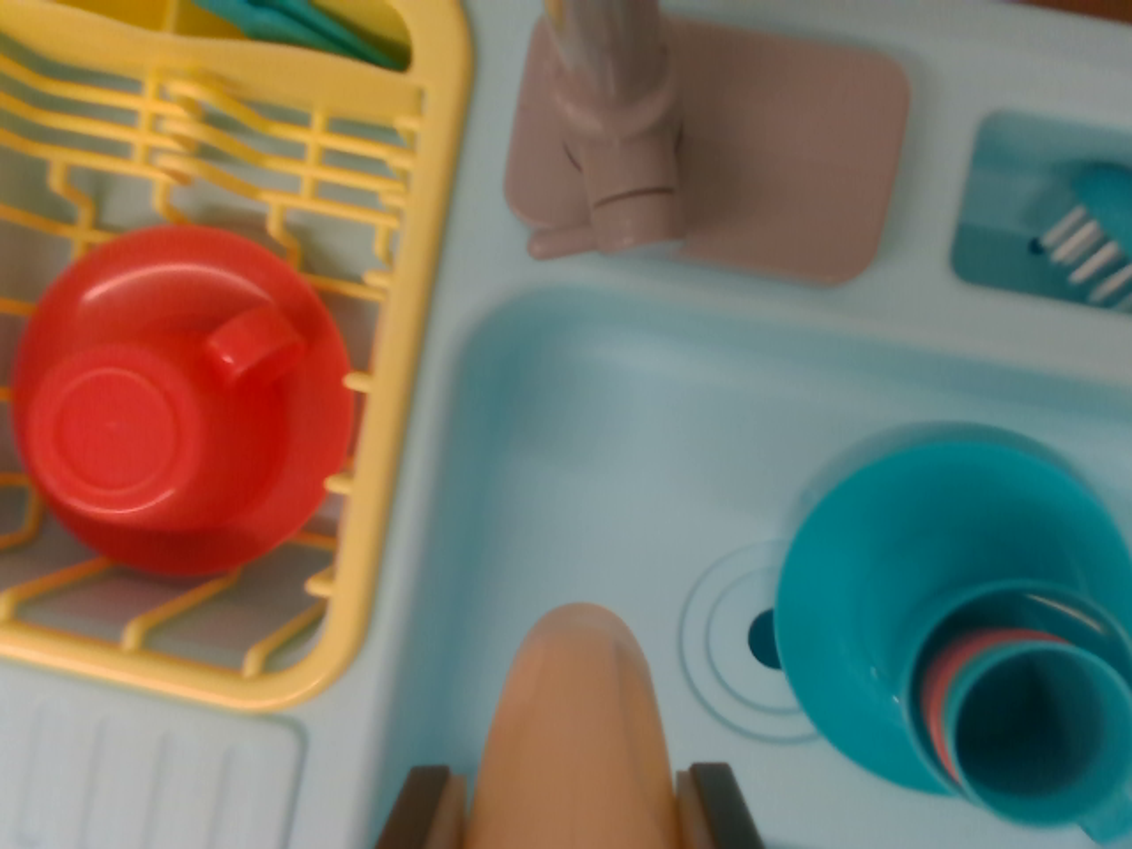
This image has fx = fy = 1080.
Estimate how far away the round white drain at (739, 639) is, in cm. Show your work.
Real size ≈ 5.3 cm
Endpoints: (725, 557), (756, 737)
Size in the image = √((756 − 725)² + (737 − 557)²) = 183 px
Depth = focal length × real size ÷ size in the image = 1080 × 5.3 ÷ 183 = 31.3 cm
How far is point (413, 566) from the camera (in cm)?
26.4
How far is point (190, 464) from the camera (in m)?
0.276
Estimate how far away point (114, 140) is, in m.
0.307
